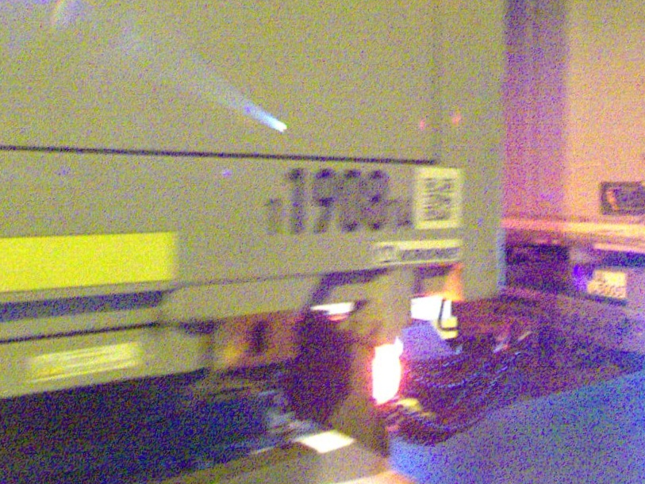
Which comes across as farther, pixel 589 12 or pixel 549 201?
pixel 549 201

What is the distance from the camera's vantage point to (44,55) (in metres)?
1.54

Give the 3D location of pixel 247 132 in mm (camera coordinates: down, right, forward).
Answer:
(-219, -150, 1646)

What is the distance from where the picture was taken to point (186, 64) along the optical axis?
1.57 meters

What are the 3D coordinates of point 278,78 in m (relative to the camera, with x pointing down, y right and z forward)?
(-0.36, -0.10, 1.82)

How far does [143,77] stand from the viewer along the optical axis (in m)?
1.51

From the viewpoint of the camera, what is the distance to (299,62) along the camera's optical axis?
72.5 inches

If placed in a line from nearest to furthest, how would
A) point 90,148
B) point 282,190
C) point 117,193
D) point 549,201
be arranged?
point 90,148 < point 117,193 < point 282,190 < point 549,201

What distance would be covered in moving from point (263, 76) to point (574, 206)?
2531 millimetres

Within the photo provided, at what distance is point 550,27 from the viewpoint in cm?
393

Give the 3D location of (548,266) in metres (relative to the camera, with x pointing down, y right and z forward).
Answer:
(0.12, 1.22, 4.14)

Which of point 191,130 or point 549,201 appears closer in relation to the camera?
point 191,130

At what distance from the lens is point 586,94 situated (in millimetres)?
3755

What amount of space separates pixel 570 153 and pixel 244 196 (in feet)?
8.61

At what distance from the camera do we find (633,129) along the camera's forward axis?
11.7 feet

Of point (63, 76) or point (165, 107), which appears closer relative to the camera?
point (63, 76)

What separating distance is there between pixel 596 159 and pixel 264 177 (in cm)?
256

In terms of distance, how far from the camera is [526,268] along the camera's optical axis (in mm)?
4039

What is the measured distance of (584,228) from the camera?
3837 mm

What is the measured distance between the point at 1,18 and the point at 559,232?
10.3 ft

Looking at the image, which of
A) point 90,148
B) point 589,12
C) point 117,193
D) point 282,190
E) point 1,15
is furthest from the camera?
point 589,12

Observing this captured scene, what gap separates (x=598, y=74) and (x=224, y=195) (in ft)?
8.67

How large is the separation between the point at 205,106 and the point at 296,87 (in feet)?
0.73
